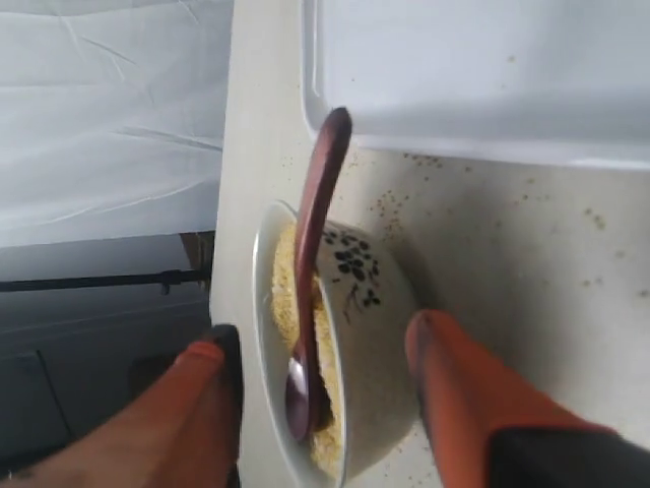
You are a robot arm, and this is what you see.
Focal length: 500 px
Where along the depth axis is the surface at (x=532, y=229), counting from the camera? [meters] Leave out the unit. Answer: 0.154
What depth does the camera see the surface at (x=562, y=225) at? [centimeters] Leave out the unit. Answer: 14.4
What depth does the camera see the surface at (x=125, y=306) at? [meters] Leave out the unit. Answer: 1.460
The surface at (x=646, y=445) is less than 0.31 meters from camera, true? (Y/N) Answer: Y
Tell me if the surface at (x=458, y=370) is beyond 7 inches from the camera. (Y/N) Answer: N
